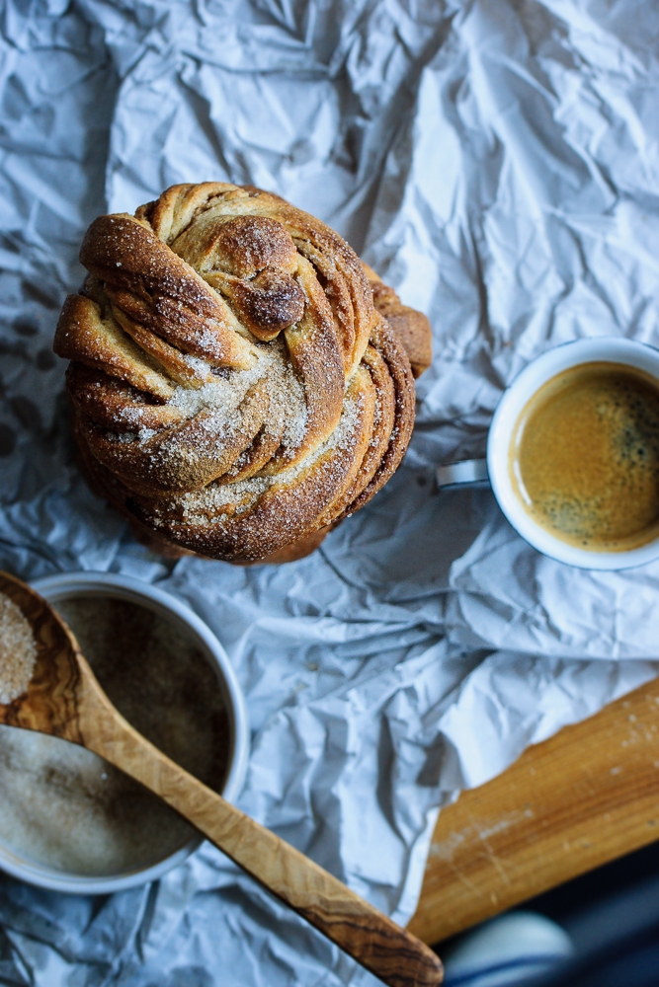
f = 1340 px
**Question:** In the real world, how wide is the golden brown crust @ <233, 375> in inches?
**Answer:** The true width of the golden brown crust @ <233, 375> is 4.1 inches.

**Question:** depth from camera for the golden brown crust @ <233, 375>
[inches]
**Answer:** Along the camera's viewing axis, the golden brown crust @ <233, 375> is 14.5 inches out.

